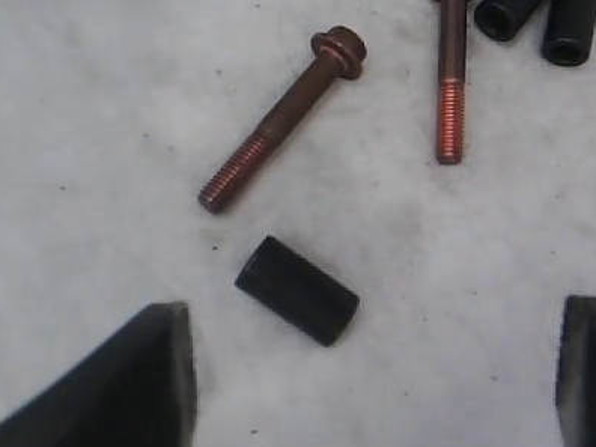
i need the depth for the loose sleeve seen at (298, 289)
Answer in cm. 21.0 cm
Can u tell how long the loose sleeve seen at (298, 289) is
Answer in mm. 33 mm
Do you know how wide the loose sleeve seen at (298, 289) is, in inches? 0.7 in
